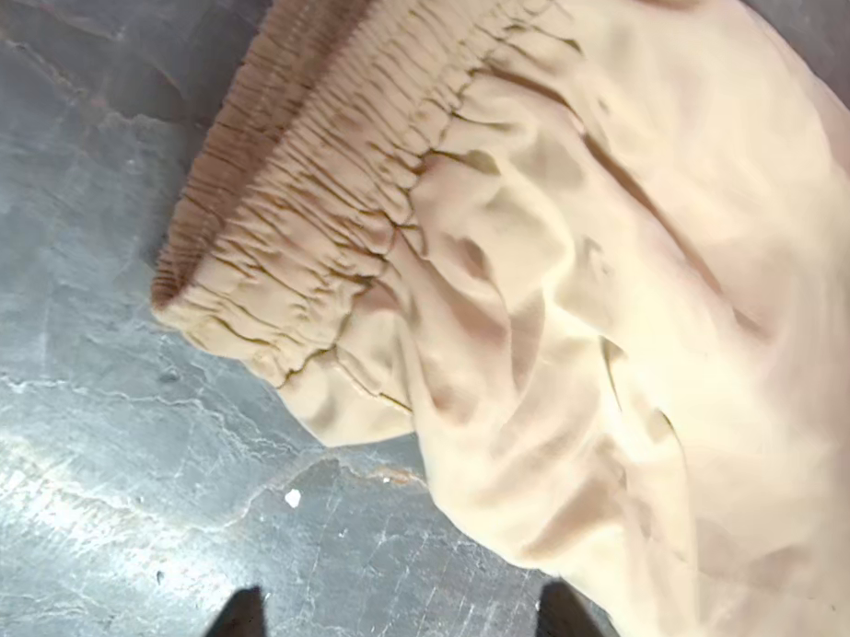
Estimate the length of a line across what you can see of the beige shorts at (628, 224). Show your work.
Real span ~ 19.2 cm
Opposite edges: (432, 495), (771, 29)
Apparent span = sqrt((771 - 432)**2 + (495 - 29)**2) = 576 px
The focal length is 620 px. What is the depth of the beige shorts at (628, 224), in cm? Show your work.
Distance = focal length * real span / apparent span = 620 * 19.2 / 576 = 20.7 cm
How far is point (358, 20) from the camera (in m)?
0.156
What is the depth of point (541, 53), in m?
0.180
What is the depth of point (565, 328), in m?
0.212
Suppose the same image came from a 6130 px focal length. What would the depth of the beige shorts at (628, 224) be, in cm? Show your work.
Distance = focal length * real span / apparent span = 6130 * 19.2 / 576 = 204.3 cm
